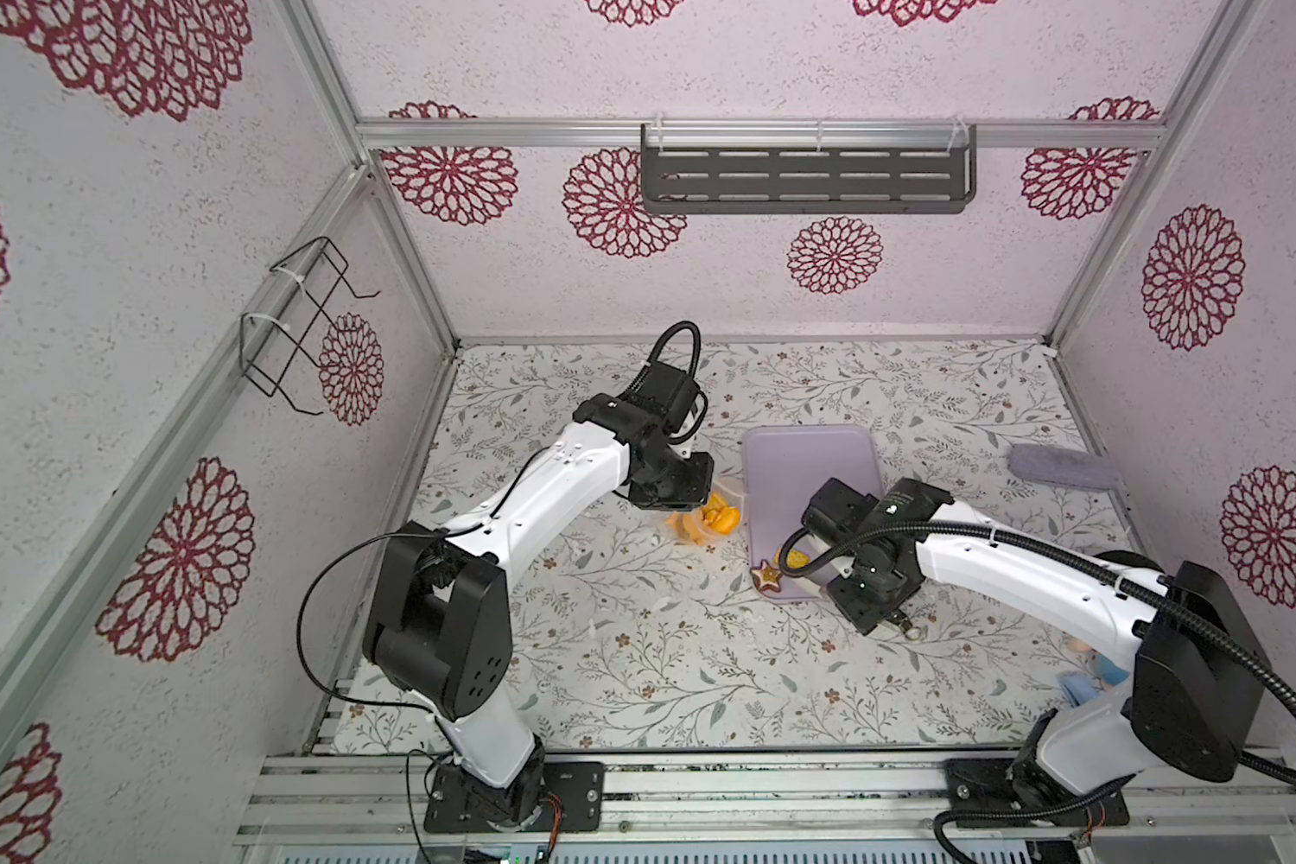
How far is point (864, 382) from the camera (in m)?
1.182
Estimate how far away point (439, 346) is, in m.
1.252
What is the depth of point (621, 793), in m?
0.768
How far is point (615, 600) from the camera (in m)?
0.913
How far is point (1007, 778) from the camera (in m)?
0.759
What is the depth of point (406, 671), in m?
0.470
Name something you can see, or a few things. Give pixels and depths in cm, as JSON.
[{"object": "grey fabric glasses case", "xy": [1052, 465], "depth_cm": 102.0}]
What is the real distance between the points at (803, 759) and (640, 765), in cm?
19.9
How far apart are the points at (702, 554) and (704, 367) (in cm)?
38.3
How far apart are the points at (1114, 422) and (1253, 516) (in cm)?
32.0
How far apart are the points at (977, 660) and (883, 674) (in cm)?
12.9
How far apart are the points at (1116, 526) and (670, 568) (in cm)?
68.8
